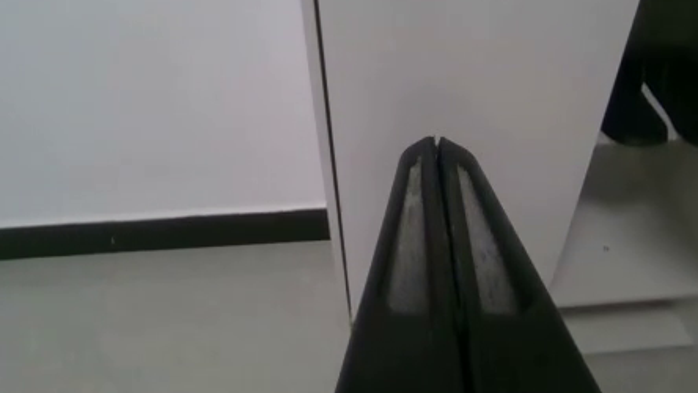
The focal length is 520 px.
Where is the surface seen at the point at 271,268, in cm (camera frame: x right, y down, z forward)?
(-12.1, 11.3, 84.0)

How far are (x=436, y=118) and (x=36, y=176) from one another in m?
0.639

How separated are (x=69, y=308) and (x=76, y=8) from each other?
45.1 centimetres

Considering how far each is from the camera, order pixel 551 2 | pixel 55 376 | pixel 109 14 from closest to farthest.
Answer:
1. pixel 551 2
2. pixel 109 14
3. pixel 55 376

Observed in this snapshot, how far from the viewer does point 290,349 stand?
0.747 metres

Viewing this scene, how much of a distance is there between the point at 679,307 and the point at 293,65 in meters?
0.643

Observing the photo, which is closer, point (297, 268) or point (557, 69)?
point (557, 69)

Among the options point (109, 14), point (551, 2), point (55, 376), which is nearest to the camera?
point (551, 2)

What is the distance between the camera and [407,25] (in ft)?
1.161

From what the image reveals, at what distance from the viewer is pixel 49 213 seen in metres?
0.830

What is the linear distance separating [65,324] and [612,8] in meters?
0.824

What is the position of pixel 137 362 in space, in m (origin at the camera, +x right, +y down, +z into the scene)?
(-0.292, 0.230, 0.756)

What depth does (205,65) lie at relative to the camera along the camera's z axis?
668 millimetres

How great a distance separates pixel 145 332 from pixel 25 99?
1.164 feet

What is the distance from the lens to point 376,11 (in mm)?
346

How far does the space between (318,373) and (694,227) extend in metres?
0.546

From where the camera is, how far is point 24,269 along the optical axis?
0.879 metres

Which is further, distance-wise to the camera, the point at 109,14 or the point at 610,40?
the point at 109,14

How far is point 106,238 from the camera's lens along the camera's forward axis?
85.5 cm

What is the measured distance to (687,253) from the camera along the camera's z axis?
2.138 ft

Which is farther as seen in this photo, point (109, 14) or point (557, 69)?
point (109, 14)

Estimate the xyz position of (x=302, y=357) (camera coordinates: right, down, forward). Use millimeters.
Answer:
(-62, 224, 736)

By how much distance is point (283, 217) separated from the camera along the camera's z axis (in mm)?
835
